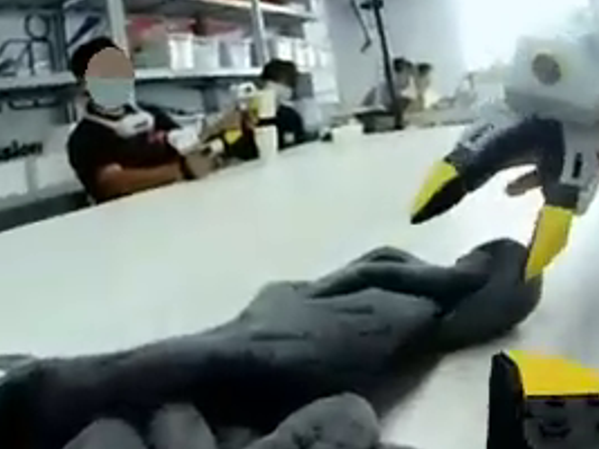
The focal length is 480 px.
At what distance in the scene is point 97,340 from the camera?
0.389m

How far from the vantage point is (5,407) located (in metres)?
0.201

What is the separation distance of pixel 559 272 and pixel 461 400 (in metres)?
0.208

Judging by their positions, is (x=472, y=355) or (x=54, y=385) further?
(x=472, y=355)

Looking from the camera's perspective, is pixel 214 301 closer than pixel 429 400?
No

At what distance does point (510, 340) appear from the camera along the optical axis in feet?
1.029

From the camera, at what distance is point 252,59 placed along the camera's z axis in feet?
12.498

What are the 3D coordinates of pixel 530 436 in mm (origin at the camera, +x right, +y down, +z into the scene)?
(50, 45, 84)

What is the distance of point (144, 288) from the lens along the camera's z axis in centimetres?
52.0

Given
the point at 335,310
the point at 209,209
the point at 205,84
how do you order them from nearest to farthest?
the point at 335,310, the point at 209,209, the point at 205,84

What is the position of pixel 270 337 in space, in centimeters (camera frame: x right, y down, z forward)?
(-1.3, 5.7, 23.5)

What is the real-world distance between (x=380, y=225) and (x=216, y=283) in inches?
9.92

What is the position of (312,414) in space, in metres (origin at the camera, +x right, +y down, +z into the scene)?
(0.009, 0.085, 0.202)

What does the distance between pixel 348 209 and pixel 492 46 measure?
220.65 inches

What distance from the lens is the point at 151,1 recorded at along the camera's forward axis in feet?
9.582

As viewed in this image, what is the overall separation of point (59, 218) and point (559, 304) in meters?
1.032

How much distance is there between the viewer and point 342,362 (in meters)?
0.240

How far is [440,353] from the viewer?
31.8 centimetres

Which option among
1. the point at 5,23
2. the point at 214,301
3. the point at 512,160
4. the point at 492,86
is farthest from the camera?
the point at 492,86

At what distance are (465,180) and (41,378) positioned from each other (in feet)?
0.940

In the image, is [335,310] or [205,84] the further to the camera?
[205,84]

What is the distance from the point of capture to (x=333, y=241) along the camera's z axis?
61.8 cm

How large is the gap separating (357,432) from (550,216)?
0.673 feet
